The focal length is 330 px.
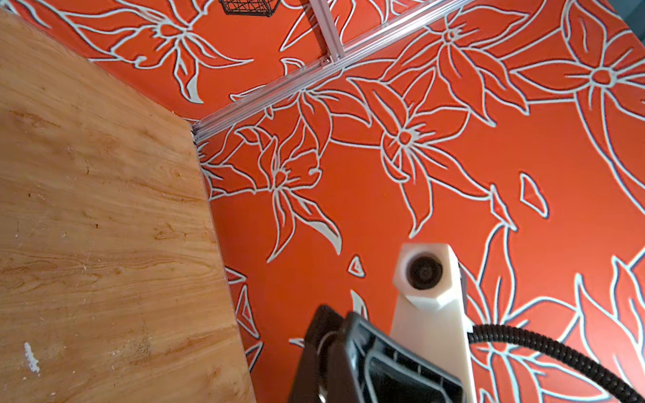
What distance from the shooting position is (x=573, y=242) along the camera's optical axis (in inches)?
23.87

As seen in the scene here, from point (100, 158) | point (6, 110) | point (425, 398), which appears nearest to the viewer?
point (425, 398)

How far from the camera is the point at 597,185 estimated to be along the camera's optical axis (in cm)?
60.7

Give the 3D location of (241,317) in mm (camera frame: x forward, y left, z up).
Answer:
(763, 182, -241)

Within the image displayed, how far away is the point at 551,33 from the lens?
0.66 meters

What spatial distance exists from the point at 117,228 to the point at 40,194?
0.353ft

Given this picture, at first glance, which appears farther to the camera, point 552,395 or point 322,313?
point 552,395

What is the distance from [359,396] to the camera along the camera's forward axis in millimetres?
77

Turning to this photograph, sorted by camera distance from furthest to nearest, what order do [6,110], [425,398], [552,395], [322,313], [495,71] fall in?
[495,71] → [552,395] → [6,110] → [425,398] → [322,313]

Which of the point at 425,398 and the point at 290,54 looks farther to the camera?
the point at 290,54

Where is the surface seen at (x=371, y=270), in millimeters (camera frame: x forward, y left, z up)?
(700, -101, -132)

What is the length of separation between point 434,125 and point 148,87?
1.984ft

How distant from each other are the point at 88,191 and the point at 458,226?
631 mm

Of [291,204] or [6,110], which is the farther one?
[291,204]

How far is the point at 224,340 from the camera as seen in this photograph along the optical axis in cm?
61.9

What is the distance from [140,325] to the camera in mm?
455

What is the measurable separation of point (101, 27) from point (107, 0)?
0.05m

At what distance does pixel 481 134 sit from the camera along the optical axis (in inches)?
26.55

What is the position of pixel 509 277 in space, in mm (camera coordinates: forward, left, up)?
(628, -347, -130)

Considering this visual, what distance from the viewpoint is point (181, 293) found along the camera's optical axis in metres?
0.55

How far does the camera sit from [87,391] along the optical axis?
1.186 ft

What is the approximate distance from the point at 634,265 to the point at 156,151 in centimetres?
87.0

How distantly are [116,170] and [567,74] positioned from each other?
0.84 m
